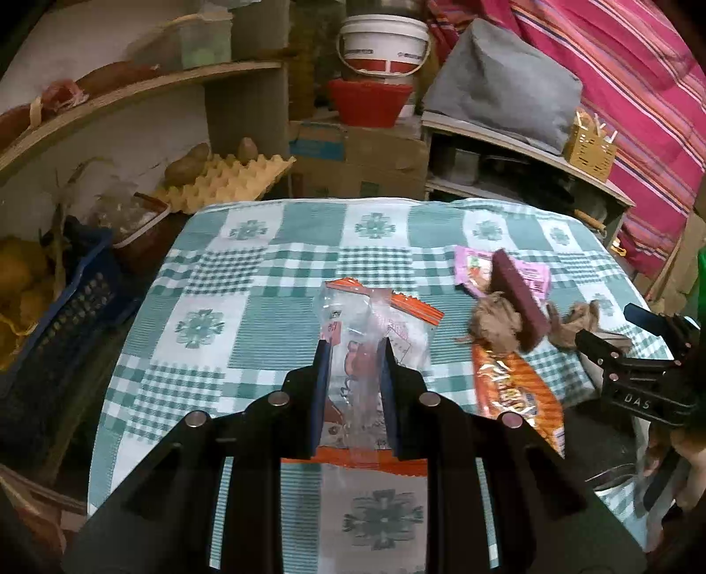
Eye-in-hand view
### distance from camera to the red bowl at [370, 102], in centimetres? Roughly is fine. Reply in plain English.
The red bowl at [370, 102] sits 58 centimetres from the camera.

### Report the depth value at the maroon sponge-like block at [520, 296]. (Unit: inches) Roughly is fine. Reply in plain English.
Relative to the camera, the maroon sponge-like block at [520, 296] sits at a depth of 7 inches.

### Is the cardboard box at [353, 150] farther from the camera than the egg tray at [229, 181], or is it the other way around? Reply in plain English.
Checking the cardboard box at [353, 150] against the egg tray at [229, 181], the farther from the camera turns out to be the cardboard box.

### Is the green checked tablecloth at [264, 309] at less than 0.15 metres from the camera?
no

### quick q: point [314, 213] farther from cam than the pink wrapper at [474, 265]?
yes

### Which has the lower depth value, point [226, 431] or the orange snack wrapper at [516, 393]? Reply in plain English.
Out of point [226, 431] and the orange snack wrapper at [516, 393], closest to the camera is point [226, 431].

